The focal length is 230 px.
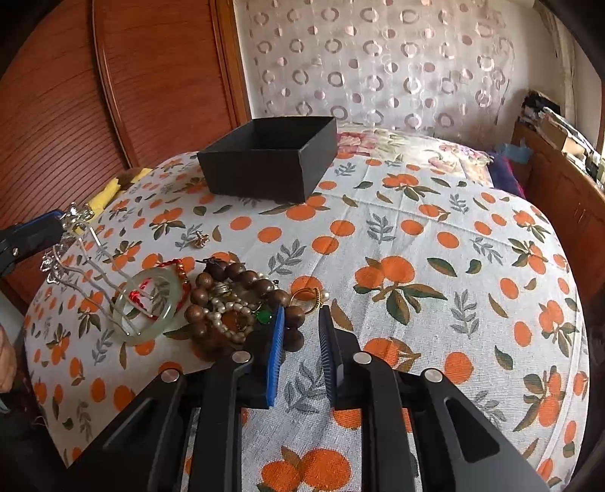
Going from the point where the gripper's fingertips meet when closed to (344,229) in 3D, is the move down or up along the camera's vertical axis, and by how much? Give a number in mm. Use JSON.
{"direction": "up", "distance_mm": 58}

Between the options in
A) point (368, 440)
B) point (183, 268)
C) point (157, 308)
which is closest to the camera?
point (368, 440)

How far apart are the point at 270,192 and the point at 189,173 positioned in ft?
0.63

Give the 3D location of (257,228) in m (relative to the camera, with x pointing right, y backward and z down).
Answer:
(-0.040, -0.208, -0.024)

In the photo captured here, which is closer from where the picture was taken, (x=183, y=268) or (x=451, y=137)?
(x=183, y=268)

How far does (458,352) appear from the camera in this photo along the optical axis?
111 mm

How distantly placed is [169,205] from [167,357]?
208 millimetres

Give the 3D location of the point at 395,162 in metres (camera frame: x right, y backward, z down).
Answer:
(0.122, -0.270, -0.121)

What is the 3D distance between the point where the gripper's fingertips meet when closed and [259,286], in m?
0.04

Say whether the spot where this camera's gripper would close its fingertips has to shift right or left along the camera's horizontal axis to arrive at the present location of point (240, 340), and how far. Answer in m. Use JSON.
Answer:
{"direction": "left", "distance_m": 0.038}

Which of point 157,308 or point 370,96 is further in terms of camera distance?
point 370,96

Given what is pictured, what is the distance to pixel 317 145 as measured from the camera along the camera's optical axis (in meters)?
0.22

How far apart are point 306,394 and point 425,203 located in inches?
7.97

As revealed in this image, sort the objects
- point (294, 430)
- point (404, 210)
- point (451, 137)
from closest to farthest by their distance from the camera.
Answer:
point (294, 430) → point (404, 210) → point (451, 137)

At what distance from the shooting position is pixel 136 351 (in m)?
0.13

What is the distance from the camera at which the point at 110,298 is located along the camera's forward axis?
0.551 feet

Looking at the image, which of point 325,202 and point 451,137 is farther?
point 451,137

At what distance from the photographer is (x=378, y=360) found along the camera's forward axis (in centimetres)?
7.6

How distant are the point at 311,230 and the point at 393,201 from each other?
91 millimetres

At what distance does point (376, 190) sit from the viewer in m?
0.23

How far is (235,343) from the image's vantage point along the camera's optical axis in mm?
132

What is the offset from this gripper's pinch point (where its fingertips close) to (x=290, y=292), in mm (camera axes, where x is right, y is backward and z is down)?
(-9, -28, -11)

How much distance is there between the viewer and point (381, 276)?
0.16 m

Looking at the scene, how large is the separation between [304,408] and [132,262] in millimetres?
215

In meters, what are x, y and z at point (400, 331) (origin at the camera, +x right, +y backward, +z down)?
(0.060, -0.128, 0.046)

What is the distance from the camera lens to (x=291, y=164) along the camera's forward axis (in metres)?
0.19

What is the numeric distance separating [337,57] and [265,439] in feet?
7.13
